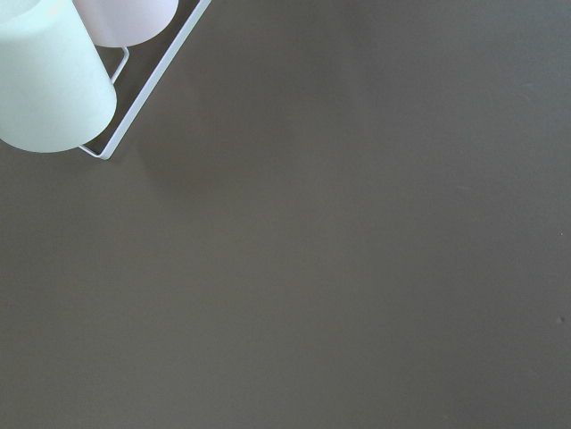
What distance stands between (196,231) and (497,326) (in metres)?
0.259

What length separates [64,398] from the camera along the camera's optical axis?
1.110 feet

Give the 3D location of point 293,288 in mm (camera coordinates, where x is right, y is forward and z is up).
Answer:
(6, 340, -58)

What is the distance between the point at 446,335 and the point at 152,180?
273 millimetres

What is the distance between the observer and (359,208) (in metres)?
0.341

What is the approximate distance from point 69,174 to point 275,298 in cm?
19.7

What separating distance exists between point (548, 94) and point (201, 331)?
1.137 ft

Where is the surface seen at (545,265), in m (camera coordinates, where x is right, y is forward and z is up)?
(0.215, 0.342, -0.040)

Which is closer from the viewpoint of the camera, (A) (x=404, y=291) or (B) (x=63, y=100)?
(B) (x=63, y=100)

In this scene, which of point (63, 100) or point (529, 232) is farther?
point (529, 232)

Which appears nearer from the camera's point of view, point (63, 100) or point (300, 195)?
point (63, 100)

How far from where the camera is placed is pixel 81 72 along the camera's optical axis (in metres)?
0.221

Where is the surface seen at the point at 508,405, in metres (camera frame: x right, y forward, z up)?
(0.185, 0.342, -0.156)

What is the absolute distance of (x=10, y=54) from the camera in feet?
0.626

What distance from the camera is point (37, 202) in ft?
1.110

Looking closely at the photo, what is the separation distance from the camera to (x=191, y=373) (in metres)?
0.339

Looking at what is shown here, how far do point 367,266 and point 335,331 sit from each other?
2.32 inches

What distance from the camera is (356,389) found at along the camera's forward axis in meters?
0.341

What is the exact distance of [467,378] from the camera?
342 millimetres

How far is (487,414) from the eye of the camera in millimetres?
342

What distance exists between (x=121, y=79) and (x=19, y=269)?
17.6 cm
